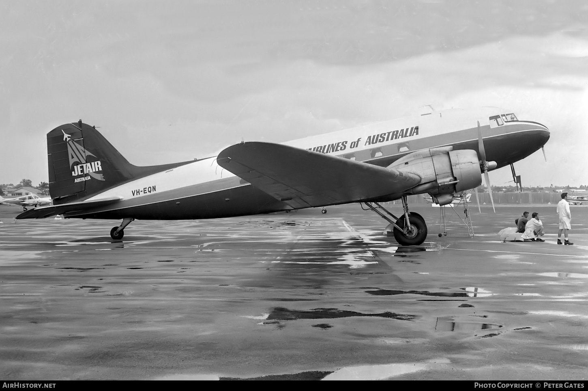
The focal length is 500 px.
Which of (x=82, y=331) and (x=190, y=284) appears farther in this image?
(x=190, y=284)

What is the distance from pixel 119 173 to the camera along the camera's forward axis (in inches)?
862

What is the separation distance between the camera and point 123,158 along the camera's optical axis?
2233cm

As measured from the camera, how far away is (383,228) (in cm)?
3116

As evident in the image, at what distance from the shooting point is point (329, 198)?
17.5 meters

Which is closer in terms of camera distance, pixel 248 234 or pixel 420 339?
pixel 420 339

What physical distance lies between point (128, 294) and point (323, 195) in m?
8.84

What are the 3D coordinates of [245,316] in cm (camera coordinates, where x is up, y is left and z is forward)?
(-181, 73, 754)

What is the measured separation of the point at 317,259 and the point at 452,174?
5.94m

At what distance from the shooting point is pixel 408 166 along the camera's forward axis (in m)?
17.6

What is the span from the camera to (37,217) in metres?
19.2

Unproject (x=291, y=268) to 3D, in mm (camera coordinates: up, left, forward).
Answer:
(-1874, 58, 12984)

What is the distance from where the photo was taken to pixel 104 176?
21766mm

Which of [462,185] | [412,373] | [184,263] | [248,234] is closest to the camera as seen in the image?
[412,373]

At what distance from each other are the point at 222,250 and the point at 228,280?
6.95 m

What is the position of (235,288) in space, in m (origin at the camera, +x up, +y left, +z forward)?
(-1.86, 1.18, 10.11)

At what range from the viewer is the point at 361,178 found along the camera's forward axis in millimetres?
15797

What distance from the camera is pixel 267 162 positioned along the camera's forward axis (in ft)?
45.9

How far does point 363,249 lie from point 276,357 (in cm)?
1223

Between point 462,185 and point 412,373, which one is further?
point 462,185

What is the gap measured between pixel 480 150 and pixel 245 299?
1240 cm

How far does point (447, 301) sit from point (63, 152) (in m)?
18.7

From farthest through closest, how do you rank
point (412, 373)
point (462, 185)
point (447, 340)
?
1. point (462, 185)
2. point (447, 340)
3. point (412, 373)
